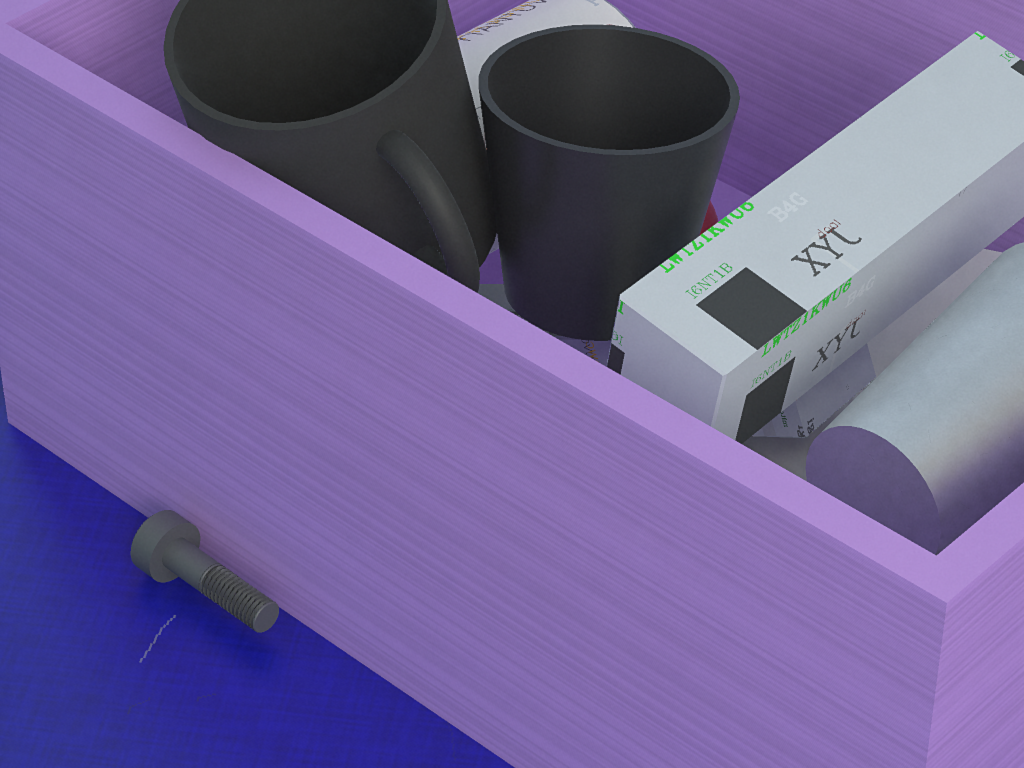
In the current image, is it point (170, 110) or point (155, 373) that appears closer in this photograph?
point (155, 373)

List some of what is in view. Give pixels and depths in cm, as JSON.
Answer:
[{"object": "bolt", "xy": [182, 557], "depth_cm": 98.8}, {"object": "mug", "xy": [362, 146], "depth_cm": 89.5}]

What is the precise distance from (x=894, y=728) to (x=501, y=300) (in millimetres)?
286

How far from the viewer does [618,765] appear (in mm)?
894

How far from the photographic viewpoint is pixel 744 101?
1145mm

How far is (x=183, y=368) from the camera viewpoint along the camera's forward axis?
0.961 meters

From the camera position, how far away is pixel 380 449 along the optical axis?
2.958 ft

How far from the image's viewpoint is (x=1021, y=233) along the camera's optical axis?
1076 millimetres

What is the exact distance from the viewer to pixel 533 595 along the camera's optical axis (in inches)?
34.69

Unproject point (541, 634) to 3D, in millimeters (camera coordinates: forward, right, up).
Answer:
(888, 9, -76)

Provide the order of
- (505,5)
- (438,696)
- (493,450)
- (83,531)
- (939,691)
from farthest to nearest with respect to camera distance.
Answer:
(505,5) → (83,531) → (438,696) → (493,450) → (939,691)

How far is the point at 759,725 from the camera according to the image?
0.832 m

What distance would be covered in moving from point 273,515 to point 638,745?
6.23 inches

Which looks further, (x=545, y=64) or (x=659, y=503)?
(x=545, y=64)

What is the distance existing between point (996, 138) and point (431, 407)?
20.0 cm

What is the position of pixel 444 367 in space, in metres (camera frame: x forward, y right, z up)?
(0.856, -0.020, 0.005)

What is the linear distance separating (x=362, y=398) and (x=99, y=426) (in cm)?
16.0

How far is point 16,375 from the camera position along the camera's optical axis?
104.5cm
